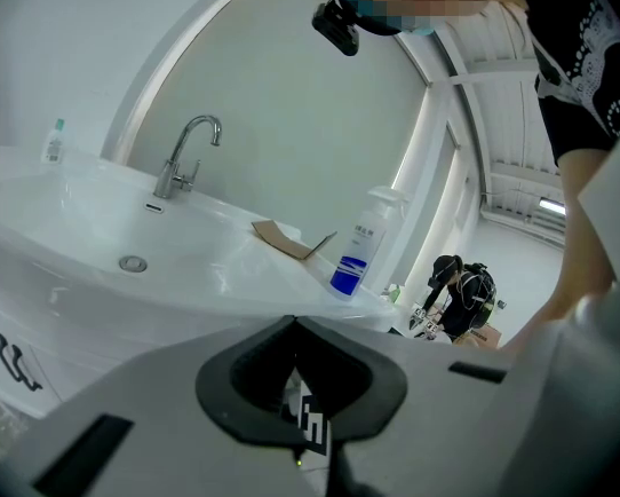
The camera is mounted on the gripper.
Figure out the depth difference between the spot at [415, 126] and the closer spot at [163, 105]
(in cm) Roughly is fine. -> 72
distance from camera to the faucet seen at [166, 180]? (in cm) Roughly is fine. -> 36
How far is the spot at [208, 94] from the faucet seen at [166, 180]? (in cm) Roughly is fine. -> 43
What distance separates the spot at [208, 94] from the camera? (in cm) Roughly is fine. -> 45
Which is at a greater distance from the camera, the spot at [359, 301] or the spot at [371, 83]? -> spot at [371, 83]
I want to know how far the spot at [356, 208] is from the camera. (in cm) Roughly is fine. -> 107
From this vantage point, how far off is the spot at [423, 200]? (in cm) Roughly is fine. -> 121
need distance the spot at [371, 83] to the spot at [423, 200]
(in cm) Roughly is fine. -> 93
